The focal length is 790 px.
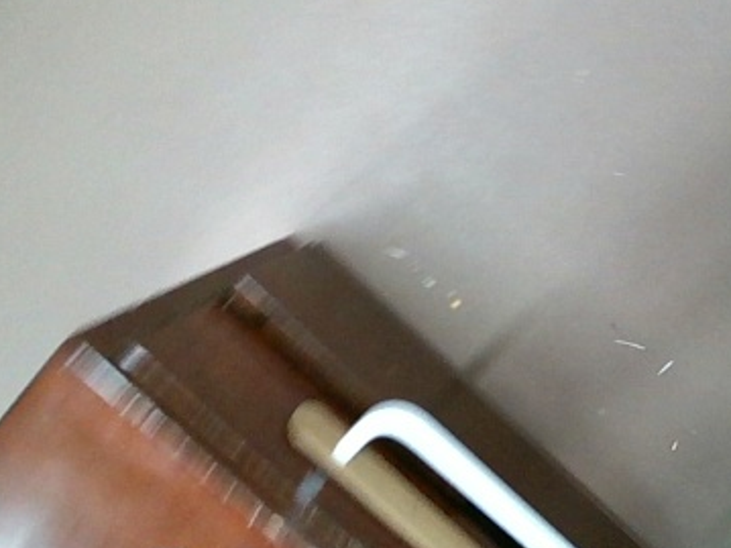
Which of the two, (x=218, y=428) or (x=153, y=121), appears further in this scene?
(x=153, y=121)

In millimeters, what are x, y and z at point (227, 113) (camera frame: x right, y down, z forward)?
(-76, -91, 458)

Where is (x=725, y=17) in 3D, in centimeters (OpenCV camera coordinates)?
(18.5, -13.2, 38.3)

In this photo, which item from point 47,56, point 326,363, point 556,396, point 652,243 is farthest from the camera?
point 47,56

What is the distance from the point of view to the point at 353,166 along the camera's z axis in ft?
1.47

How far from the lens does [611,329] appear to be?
16.89 inches

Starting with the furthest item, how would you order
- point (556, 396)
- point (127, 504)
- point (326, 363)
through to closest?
point (556, 396), point (326, 363), point (127, 504)

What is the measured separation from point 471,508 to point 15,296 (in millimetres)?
327

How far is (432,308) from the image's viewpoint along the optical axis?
0.45m

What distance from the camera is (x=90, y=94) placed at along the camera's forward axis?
47.5 centimetres

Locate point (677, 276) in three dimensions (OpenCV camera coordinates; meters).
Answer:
(0.171, 0.001, 0.415)

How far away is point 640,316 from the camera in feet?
1.39

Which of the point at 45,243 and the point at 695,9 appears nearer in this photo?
the point at 695,9

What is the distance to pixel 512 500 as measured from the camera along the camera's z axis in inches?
11.63

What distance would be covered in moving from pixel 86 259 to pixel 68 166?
0.06m

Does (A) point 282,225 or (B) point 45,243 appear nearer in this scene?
(A) point 282,225

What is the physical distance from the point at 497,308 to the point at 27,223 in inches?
11.26

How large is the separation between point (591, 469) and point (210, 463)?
0.26 meters

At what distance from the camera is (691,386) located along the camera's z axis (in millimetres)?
424

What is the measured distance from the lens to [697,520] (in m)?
0.44

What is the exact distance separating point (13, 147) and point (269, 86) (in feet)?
0.53

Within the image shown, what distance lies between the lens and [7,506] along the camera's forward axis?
0.28 meters

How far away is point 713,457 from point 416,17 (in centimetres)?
29.7
